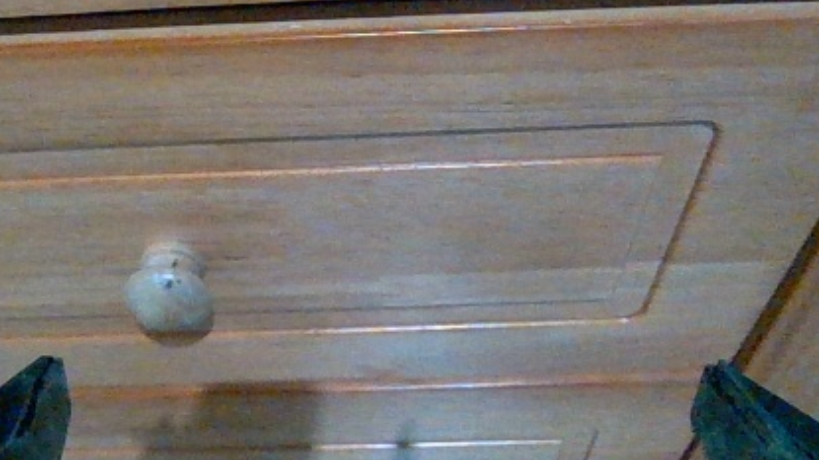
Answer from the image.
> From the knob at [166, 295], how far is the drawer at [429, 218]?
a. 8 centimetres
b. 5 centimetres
a
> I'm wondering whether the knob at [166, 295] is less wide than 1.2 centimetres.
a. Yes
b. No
b
